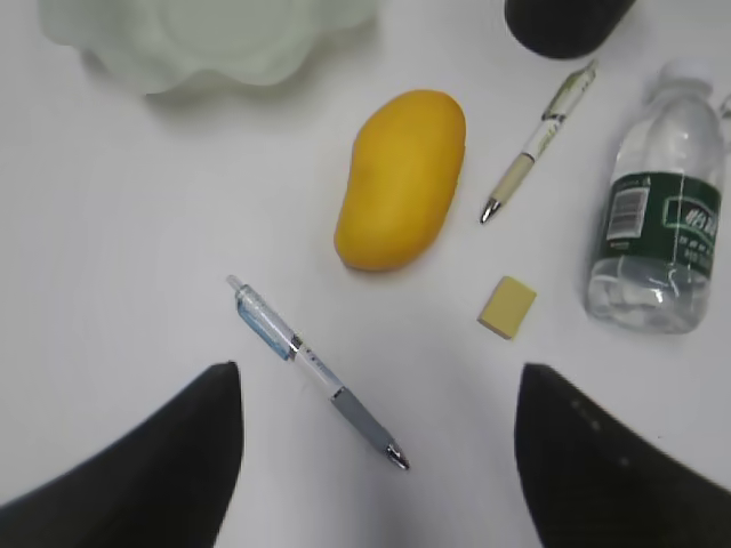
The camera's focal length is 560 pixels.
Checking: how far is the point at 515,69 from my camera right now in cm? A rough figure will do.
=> about 39 centimetres
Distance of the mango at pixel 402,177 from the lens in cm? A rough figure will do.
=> about 31 centimetres
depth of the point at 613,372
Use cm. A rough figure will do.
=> about 33 centimetres
